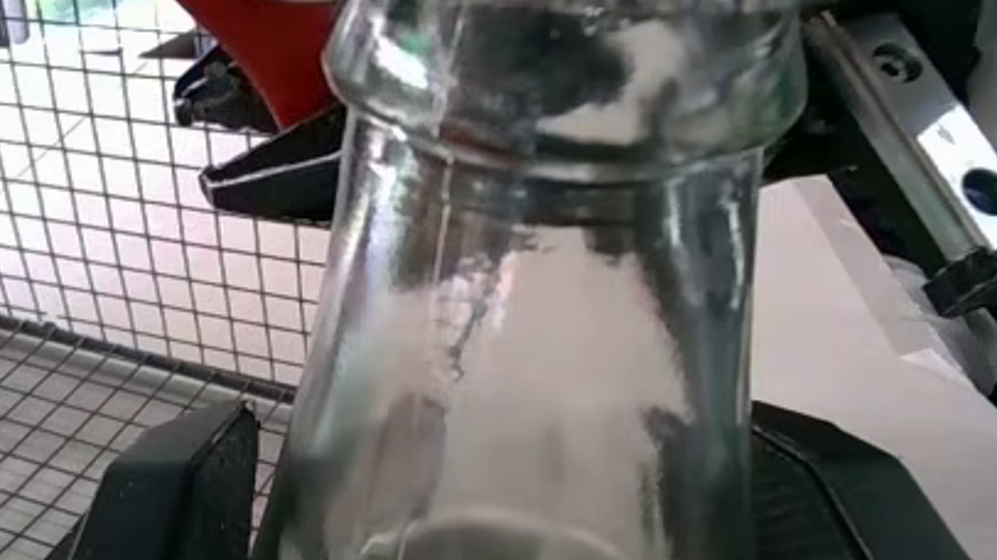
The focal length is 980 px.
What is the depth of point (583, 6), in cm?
6.3
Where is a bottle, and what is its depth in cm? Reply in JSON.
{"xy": [526, 30], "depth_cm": 6.5}
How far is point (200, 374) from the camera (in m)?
0.319
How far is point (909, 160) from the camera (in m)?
0.106
